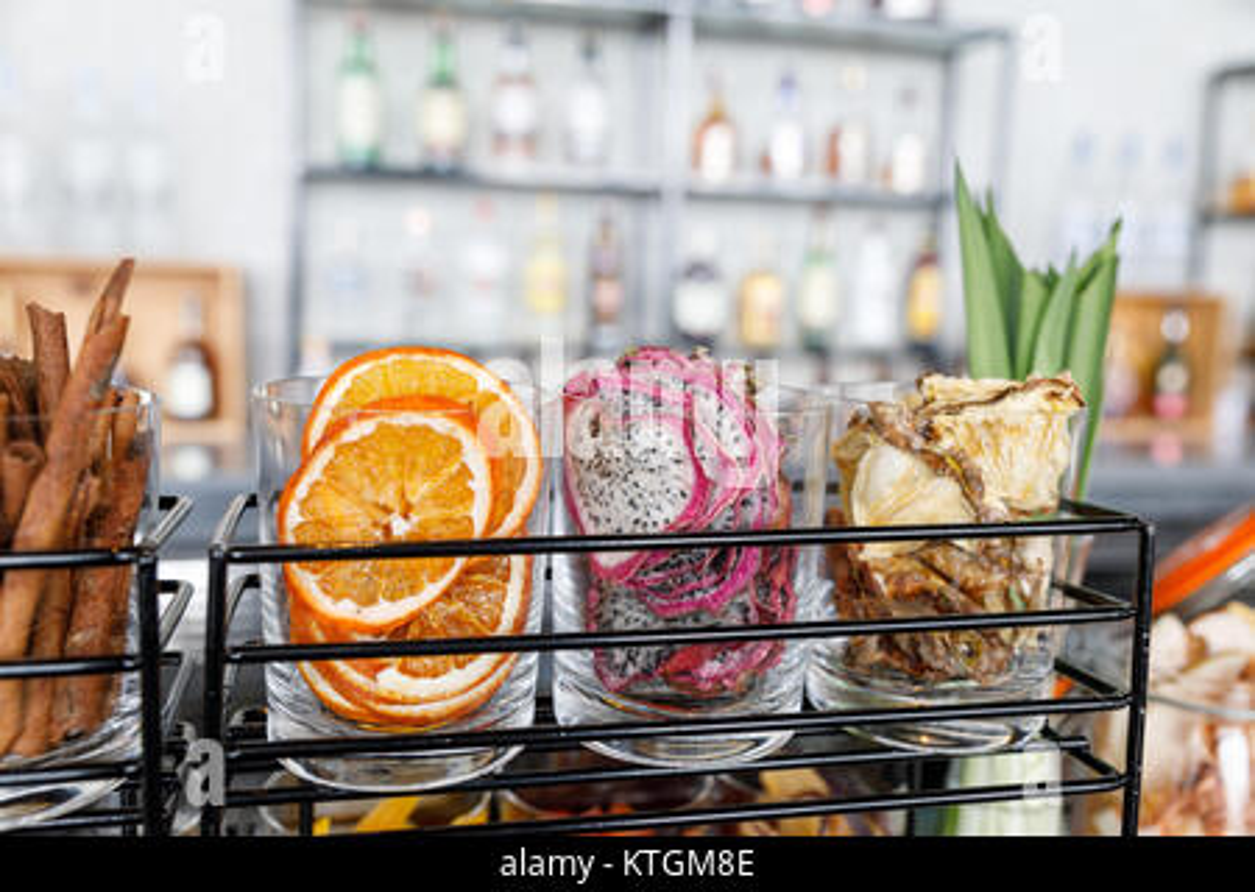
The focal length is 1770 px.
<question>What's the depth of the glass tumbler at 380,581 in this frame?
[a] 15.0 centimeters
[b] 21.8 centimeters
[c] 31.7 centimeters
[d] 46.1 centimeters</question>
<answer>[d]</answer>
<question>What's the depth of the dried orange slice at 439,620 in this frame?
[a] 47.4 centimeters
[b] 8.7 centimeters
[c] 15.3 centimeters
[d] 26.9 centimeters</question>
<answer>[a]</answer>
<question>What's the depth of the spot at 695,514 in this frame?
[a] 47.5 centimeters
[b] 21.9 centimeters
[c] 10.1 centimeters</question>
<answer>[a]</answer>
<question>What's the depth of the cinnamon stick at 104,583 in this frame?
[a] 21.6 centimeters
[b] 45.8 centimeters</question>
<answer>[b]</answer>
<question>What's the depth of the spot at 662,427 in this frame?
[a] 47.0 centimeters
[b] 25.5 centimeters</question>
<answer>[a]</answer>
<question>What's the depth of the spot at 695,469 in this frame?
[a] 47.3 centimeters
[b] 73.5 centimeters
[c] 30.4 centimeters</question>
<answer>[a]</answer>
